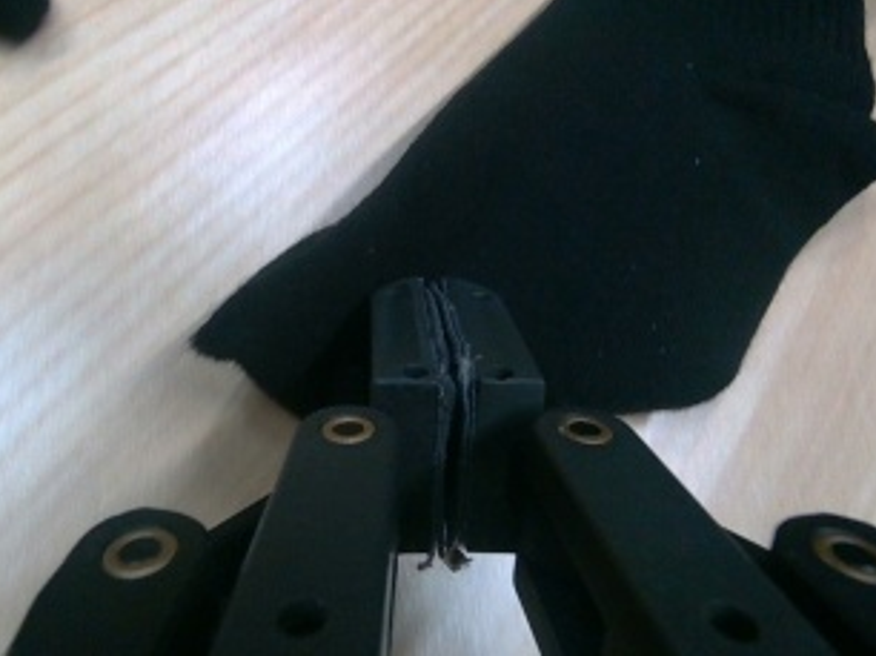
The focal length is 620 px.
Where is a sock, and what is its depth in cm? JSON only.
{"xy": [619, 181], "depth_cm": 12.6}
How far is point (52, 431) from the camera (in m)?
0.100
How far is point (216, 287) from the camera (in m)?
0.114
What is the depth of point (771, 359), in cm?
13.1
